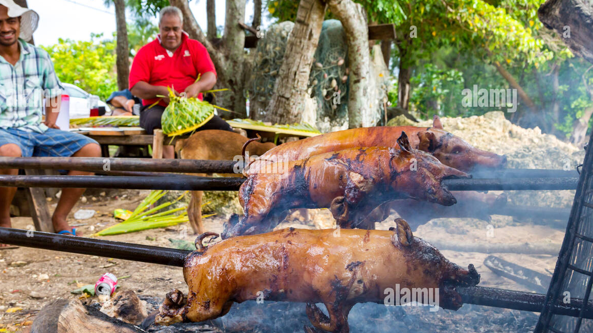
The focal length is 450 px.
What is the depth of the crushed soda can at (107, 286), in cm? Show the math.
Edge pixels: (106, 272), (106, 295)
Physical size ≈ 17.4 cm
Apparent size = 295 - 272 = 23 px
Depth = focal length · physical size / apparent size = 450 · 17.4 / 23 = 340.4 cm
